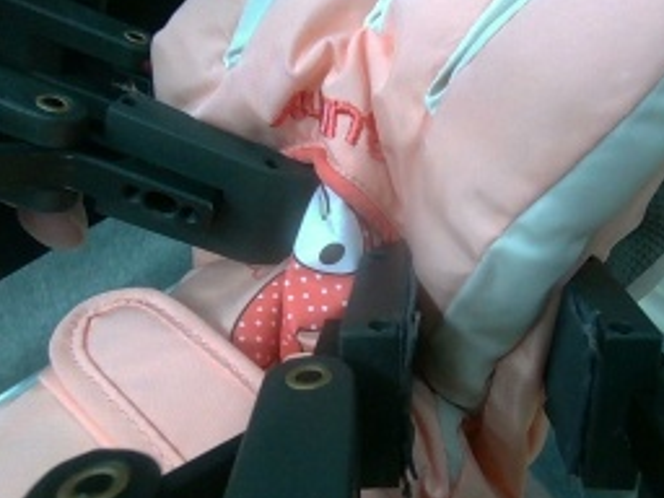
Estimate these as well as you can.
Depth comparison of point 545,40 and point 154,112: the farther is point 154,112.
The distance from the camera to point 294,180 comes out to 91 millimeters.
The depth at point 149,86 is 133 millimeters.
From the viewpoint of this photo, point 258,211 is 98 millimeters away.
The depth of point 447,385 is 91 millimeters.
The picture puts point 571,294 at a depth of 79 millimeters.
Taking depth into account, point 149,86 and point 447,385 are 93 millimeters apart.
